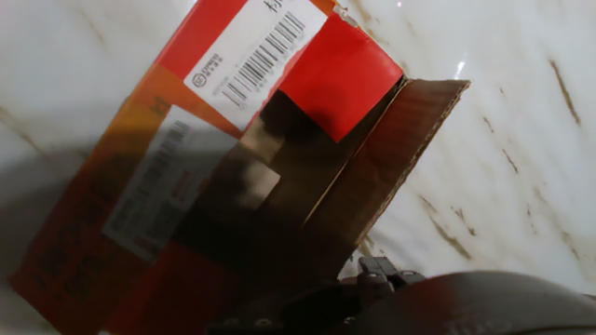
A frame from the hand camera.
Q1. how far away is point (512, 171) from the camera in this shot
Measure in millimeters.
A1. approximately 469 mm

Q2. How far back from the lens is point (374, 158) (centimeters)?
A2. approximately 23.8 cm

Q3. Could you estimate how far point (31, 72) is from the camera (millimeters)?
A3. approximately 326 mm

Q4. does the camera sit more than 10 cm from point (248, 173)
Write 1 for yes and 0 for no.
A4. 1

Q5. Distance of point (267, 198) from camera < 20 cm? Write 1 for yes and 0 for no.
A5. 0

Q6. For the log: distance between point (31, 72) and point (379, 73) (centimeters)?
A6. approximately 26.7 cm

